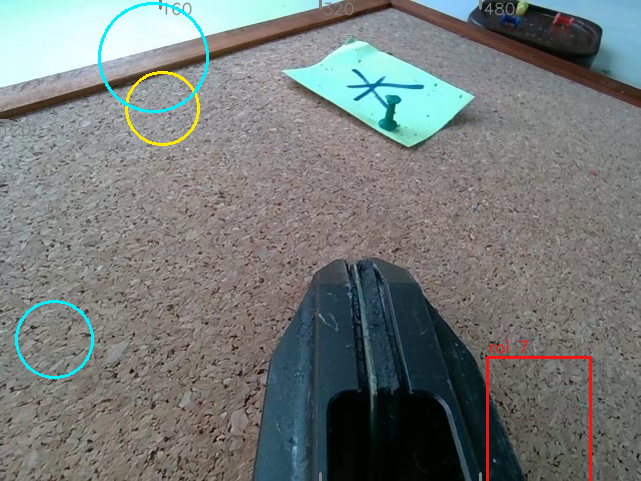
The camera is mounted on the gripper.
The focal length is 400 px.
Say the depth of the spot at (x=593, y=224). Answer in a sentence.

Along the camera's viewing axis, the spot at (x=593, y=224) is 0.142 m out.

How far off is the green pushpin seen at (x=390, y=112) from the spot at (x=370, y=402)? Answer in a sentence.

Taking depth into account, the spot at (x=370, y=402) and the green pushpin seen at (x=390, y=112) are 0.135 m apart.

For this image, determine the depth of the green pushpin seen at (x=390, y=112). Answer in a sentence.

Seen from the camera, the green pushpin seen at (x=390, y=112) lies at a depth of 0.166 m.

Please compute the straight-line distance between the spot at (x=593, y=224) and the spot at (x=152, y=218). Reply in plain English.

Straight-line distance, the spot at (x=593, y=224) to the spot at (x=152, y=218): 0.152 m.

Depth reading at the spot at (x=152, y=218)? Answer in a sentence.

In this image, the depth of the spot at (x=152, y=218) is roughly 0.121 m.

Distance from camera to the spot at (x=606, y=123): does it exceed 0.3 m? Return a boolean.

false

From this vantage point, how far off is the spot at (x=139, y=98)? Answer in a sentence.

From the viewpoint of this photo, the spot at (x=139, y=98) is 0.164 m away.

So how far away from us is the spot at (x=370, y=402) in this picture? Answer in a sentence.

Judging by eye, the spot at (x=370, y=402) is 0.060 m from the camera.

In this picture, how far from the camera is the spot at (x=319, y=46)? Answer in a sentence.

The camera is separated from the spot at (x=319, y=46) by 0.218 m.

